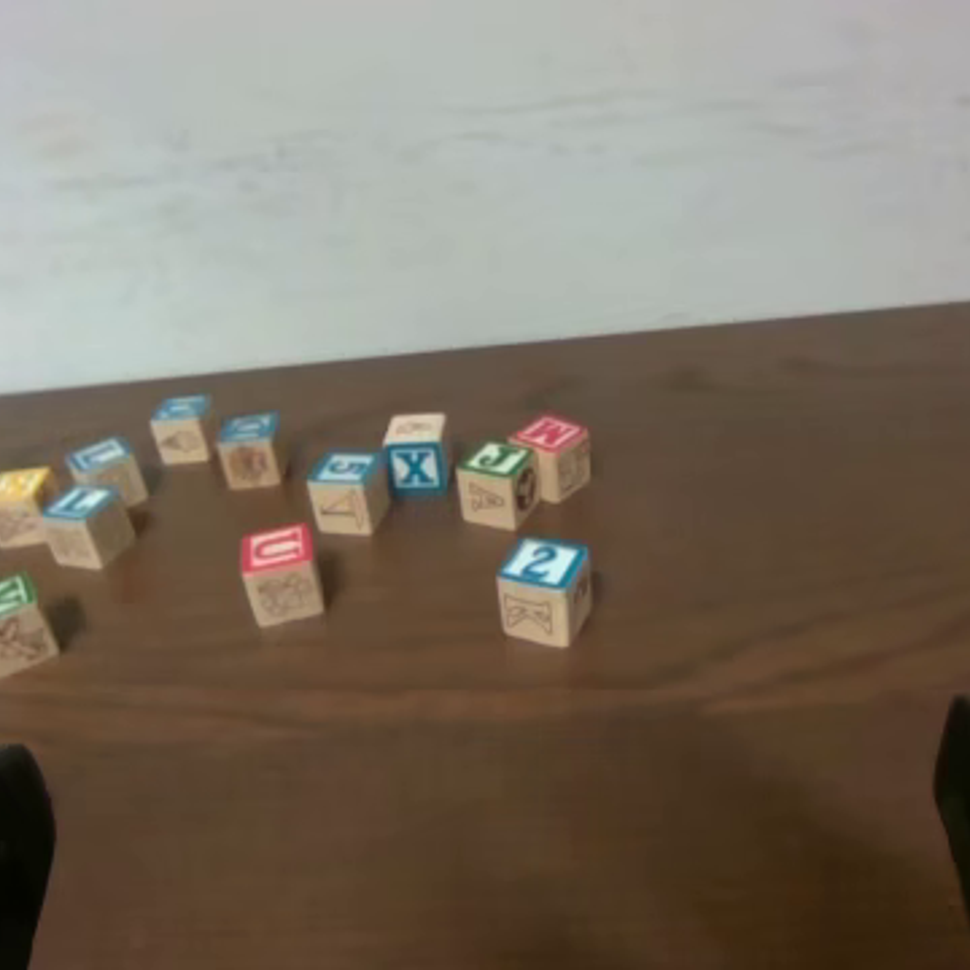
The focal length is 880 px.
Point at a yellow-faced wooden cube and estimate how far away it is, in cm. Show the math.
Location: (17, 499)
Opposite edges: (17, 472), (17, 545)
Size in the image = 545 - 472 = 73 px
Actual size: about 3.9 cm
Depth = focal length * actual size / size in the image = 880 * 3.9 / 73 = 47.0 cm
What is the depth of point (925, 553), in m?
0.374
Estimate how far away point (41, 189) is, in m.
0.576
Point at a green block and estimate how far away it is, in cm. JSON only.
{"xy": [4, 596], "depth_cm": 37.5}
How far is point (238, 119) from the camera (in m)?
0.548
